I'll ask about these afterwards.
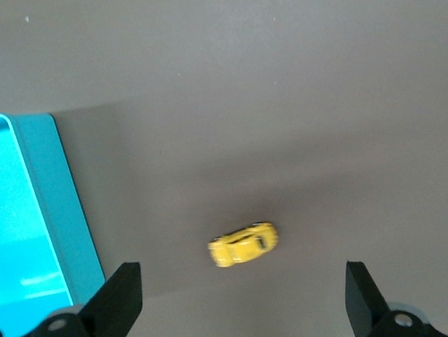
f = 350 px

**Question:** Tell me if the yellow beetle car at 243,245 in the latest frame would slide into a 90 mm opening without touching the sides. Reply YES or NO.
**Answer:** YES

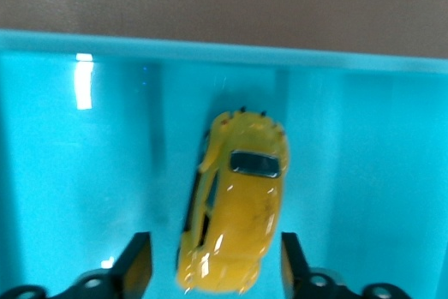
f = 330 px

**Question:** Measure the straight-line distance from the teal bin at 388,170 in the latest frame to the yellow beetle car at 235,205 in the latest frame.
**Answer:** 115 mm

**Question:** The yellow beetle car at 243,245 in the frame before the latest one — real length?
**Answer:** Maybe 111 mm.

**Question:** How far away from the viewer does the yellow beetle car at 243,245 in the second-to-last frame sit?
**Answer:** Around 531 mm.

